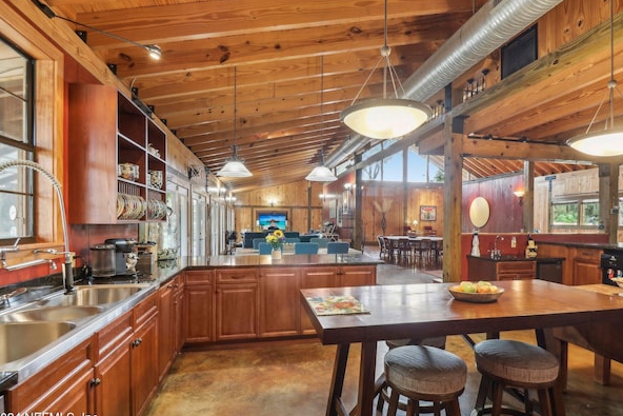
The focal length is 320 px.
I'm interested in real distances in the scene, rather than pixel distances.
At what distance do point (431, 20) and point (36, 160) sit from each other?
345cm

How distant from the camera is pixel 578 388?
2.48 meters

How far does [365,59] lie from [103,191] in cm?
286

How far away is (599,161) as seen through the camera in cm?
525

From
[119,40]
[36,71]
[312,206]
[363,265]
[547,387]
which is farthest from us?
[312,206]

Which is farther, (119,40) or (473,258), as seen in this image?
(473,258)

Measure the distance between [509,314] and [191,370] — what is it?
256 cm

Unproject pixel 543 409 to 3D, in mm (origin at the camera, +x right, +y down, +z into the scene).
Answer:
(1274, 1103, 1733)

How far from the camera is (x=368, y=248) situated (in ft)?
41.6

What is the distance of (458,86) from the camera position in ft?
14.3

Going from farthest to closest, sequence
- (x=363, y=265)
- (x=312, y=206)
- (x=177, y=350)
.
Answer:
(x=312, y=206) → (x=363, y=265) → (x=177, y=350)

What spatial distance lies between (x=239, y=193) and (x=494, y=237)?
40.8 feet

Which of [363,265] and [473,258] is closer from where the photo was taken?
[363,265]

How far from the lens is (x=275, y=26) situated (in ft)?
8.24

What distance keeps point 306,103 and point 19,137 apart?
10.4 ft

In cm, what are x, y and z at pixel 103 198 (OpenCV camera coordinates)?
(-142, -6, 226)

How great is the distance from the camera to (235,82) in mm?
3468

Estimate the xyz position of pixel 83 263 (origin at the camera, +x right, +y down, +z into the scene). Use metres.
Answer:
(-1.67, 0.41, 2.41)

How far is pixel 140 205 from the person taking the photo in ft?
9.23

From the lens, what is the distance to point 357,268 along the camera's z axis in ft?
11.6

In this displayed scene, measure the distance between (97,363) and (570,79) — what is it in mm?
4551

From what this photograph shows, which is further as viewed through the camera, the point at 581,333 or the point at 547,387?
the point at 581,333

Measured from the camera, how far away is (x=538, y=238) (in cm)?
539
